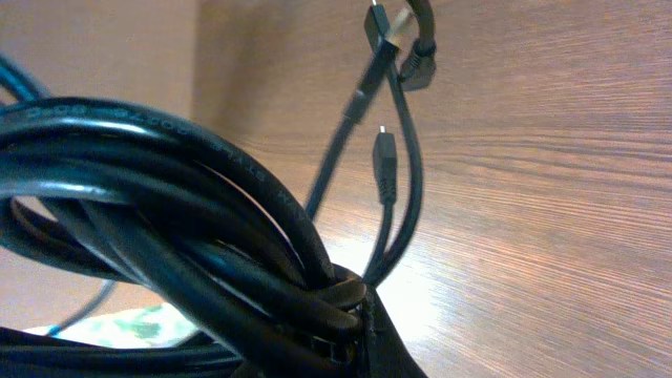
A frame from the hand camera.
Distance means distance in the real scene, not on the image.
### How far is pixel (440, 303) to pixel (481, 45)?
About 24.9 cm, straight-line.

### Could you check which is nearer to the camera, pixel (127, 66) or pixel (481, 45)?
Pixel (481, 45) sits closer.

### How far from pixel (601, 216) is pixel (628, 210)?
Around 1.6 cm, point to point.

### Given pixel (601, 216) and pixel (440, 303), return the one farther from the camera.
It would be pixel (440, 303).

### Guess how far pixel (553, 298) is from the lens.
Roughly 26.5 cm from the viewpoint.

